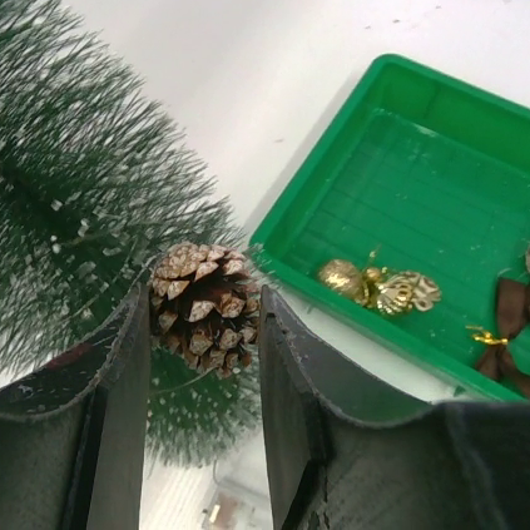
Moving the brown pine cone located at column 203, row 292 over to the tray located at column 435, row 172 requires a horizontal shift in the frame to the right.
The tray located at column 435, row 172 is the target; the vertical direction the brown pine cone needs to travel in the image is up.
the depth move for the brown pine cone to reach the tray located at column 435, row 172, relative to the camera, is farther
